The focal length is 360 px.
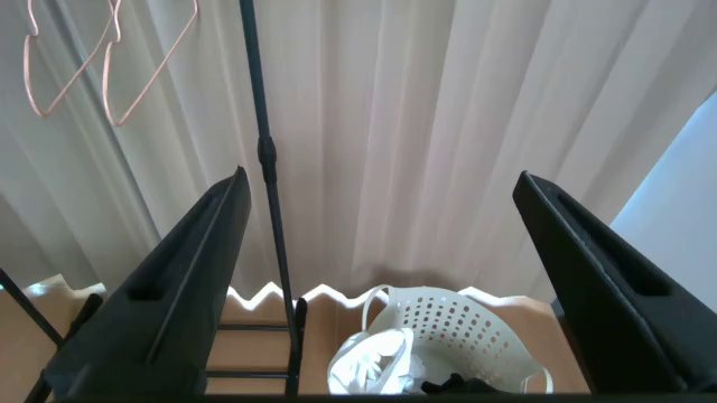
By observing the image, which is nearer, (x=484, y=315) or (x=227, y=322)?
(x=484, y=315)

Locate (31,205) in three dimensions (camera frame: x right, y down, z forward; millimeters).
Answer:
(-955, 5, 1044)

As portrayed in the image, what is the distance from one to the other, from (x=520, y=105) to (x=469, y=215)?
38.0 centimetres

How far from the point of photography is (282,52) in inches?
29.08

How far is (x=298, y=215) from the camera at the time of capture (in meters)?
1.102

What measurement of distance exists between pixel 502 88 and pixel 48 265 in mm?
1613

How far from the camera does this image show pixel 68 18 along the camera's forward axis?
691 mm

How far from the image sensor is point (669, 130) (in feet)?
2.896

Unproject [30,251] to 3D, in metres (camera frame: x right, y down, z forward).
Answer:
(-1.121, 0.163, 1.223)

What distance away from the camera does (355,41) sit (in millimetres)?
743

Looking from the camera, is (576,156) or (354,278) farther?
(354,278)

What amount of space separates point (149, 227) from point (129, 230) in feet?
0.497

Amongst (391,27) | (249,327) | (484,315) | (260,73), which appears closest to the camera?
(260,73)

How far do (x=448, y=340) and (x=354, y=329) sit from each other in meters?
0.335

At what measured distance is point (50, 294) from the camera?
4.431 ft

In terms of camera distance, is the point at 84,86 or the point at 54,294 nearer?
the point at 84,86

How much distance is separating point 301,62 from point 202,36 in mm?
208

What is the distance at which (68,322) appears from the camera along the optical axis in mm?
1272

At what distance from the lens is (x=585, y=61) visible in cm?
77.0

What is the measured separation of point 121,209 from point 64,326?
20.91 inches

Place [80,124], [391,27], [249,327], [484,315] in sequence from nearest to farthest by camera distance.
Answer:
[391,27]
[80,124]
[484,315]
[249,327]

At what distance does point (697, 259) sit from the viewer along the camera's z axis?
2.834ft

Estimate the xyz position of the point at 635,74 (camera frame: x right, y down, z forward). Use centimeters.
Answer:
(61.4, -28.7, 79.9)
